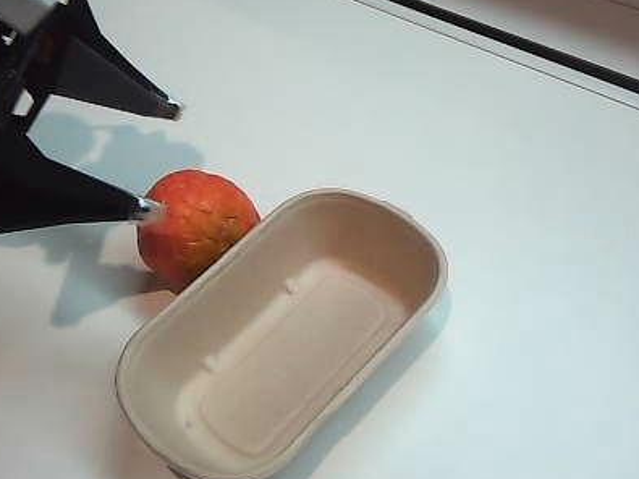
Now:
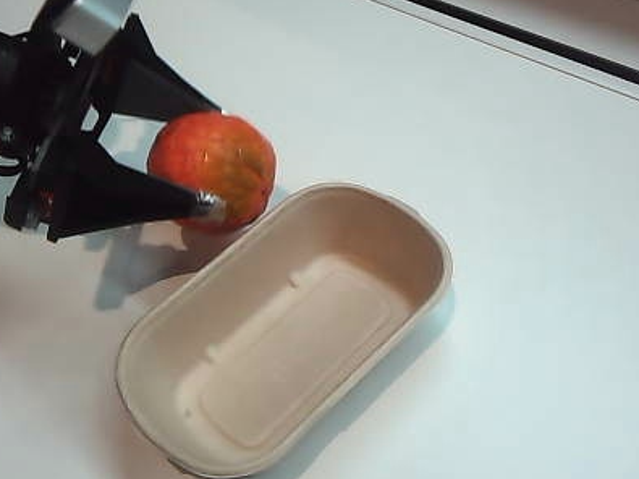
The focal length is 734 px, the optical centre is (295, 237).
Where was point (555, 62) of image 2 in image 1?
[562, 73]
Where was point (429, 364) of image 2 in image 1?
[430, 374]
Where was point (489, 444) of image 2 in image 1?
[489, 454]
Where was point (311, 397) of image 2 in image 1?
[311, 405]
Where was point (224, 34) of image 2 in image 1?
[228, 41]
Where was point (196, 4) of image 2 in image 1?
[201, 10]
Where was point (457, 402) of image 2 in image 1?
[457, 412]
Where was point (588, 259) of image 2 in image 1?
[589, 270]
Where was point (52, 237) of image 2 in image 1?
moved
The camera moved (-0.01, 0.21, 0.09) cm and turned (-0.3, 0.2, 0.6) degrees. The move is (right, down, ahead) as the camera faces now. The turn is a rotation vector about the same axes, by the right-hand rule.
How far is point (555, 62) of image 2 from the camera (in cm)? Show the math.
In image 1: (562, 73)
Lens distortion: small
Without the rotation = (562, 73) rotated by (0.3, -0.2, -0.6) degrees = (558, 66)
Disparity in y = 66 - 62 = 4 px, too small to triangulate
Estimated depth ≈ 56.1 cm
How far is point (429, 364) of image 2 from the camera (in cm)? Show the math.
In image 1: (430, 374)
Lens distortion: small
Without the rotation = (430, 374) rotated by (0.3, -0.2, -0.6) degrees = (429, 369)
Disparity in y = 369 - 364 = 5 px, too small to triangulate
Estimated depth ≈ 41.6 cm
